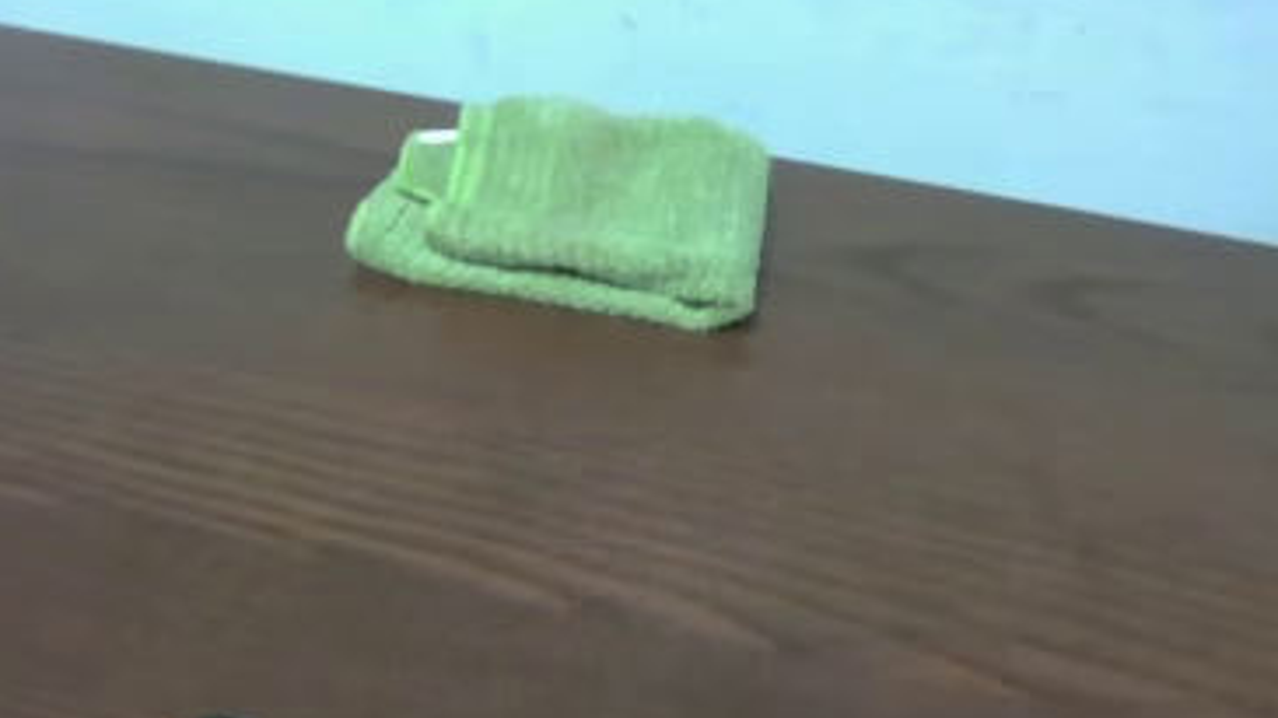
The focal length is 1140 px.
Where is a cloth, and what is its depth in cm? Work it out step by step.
Position in the image: (572, 204)
Edge pixels: (393, 172), (762, 235)
Size in the image = √((762 − 393)² + (235 − 172)²) = 374 px
Physical size ≈ 16.3 cm
Distance = focal length × physical size ÷ size in the image = 1140 × 16.3 ÷ 374 = 49.7 cm
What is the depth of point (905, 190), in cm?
61.1
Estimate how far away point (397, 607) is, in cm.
32.6
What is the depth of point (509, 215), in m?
0.475
